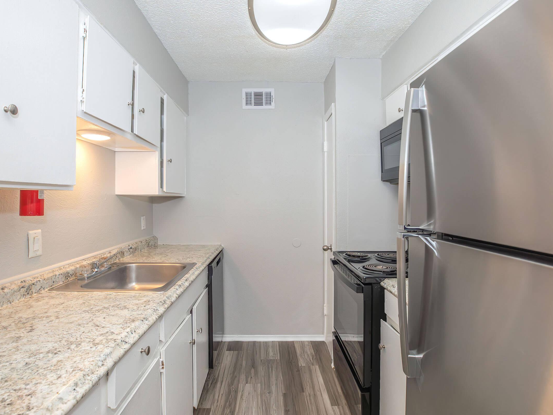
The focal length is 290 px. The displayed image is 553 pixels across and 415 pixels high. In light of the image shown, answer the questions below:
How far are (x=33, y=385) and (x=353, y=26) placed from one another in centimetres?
230

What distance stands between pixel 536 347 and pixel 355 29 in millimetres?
2069

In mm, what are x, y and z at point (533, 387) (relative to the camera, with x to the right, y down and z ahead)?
(438, 306, 497)

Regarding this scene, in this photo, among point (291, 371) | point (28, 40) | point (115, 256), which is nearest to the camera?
point (28, 40)

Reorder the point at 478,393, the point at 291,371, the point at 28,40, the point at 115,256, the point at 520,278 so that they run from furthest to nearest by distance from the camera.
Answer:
the point at 291,371, the point at 115,256, the point at 28,40, the point at 478,393, the point at 520,278

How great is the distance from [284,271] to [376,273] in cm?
132

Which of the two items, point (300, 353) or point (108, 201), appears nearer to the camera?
point (108, 201)

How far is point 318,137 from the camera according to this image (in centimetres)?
285

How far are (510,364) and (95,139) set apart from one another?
1.86m

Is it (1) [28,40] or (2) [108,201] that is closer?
(1) [28,40]

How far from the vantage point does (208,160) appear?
2823 mm

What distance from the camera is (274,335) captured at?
286 centimetres

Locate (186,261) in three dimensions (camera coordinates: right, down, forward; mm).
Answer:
(-613, 367, 2010)

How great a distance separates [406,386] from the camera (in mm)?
1108

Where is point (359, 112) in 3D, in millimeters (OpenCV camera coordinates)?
(664, -760, 2351)

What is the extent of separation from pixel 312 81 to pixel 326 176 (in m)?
0.93

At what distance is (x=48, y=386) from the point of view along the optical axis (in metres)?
0.66

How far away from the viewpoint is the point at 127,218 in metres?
2.26

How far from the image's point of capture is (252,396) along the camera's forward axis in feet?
6.70

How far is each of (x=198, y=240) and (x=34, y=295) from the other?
5.17 ft

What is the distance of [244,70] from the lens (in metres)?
2.60

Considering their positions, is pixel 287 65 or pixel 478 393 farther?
pixel 287 65

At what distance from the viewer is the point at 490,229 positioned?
595 millimetres
